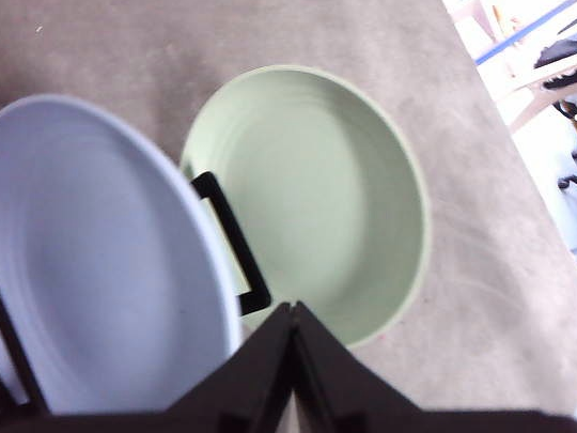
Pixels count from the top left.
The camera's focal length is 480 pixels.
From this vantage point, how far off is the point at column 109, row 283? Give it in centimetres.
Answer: 26.5
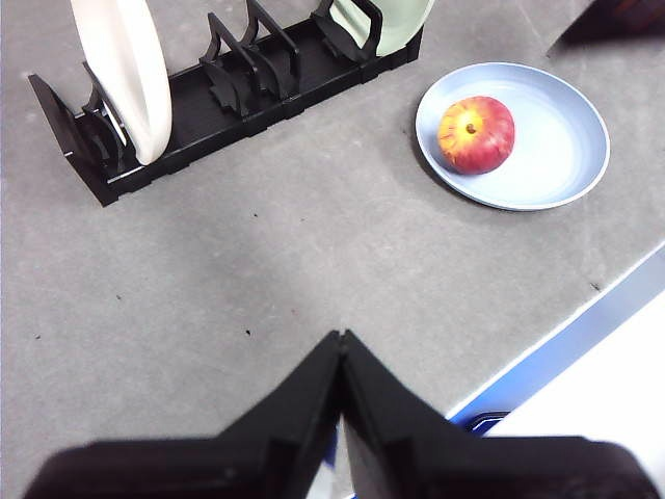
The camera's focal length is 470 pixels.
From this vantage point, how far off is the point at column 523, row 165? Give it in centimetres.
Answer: 49.7
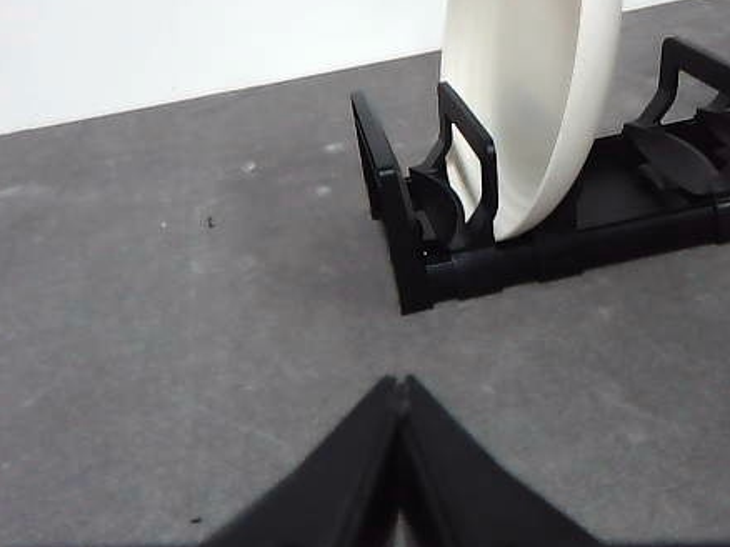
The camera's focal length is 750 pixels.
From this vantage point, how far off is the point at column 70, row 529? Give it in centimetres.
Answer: 29.5
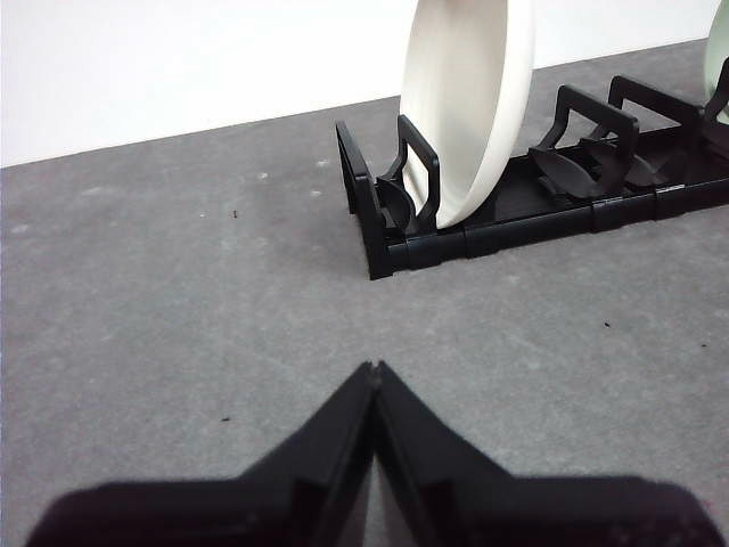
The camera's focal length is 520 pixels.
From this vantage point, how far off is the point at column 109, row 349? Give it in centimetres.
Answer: 33.4
